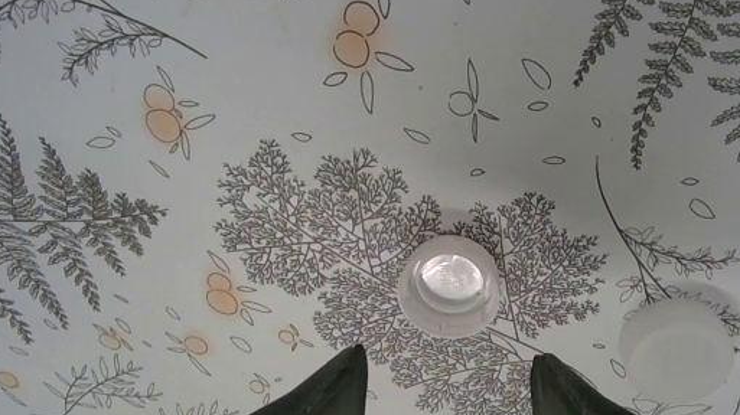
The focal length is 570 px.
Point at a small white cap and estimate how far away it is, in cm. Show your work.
Location: (674, 342)
Edge pixels: (627, 368), (726, 333)
Size in the image = sqrt((726 - 627)**2 + (368 - 333)**2) = 105 px
Real size ~ 3.1 cm
Depth = focal length * real size / size in the image = 570 * 3.1 / 105 = 16.8 cm
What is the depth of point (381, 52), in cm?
14.6
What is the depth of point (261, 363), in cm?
20.5
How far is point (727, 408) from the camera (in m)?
0.192
